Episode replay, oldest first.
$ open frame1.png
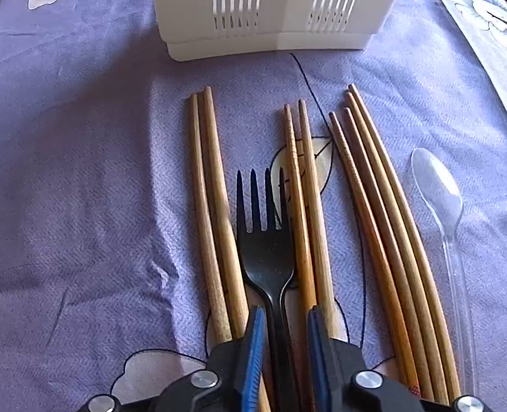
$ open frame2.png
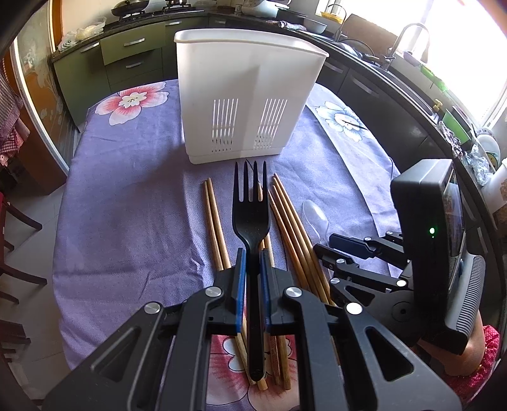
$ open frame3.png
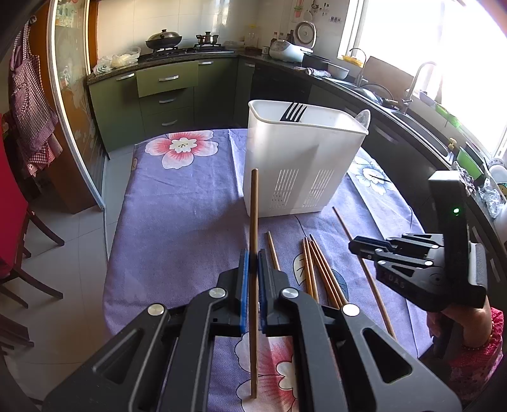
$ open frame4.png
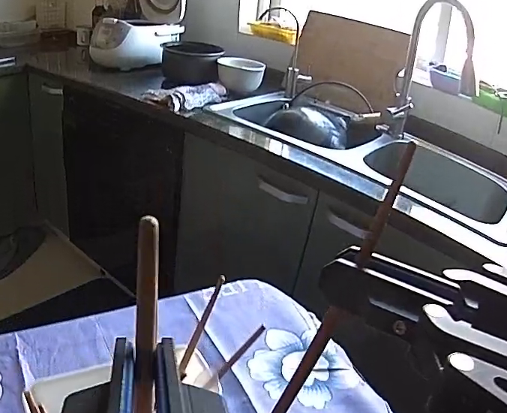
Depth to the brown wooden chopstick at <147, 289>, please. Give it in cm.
11.9

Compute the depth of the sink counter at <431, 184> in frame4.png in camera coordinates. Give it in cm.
118.8

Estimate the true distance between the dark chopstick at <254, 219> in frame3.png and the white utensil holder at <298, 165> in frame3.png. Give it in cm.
10.9

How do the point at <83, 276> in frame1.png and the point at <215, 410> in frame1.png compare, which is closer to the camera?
point at <215, 410> in frame1.png

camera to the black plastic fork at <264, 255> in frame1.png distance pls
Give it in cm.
14.5

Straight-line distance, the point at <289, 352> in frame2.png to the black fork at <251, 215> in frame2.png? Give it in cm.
14.2

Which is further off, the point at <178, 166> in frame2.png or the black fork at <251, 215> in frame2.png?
point at <178, 166> in frame2.png

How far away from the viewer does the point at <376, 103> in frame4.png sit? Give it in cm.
130.2

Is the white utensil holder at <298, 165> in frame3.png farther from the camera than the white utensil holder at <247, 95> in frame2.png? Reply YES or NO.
YES

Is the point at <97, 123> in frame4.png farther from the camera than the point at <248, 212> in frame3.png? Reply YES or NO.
YES

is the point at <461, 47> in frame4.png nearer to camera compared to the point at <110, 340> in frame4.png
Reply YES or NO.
NO

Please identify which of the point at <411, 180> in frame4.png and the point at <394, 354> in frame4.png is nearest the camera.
point at <394, 354> in frame4.png

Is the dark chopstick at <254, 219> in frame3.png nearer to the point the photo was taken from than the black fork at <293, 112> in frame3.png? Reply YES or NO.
YES

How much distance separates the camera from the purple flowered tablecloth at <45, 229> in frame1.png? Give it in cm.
14.5

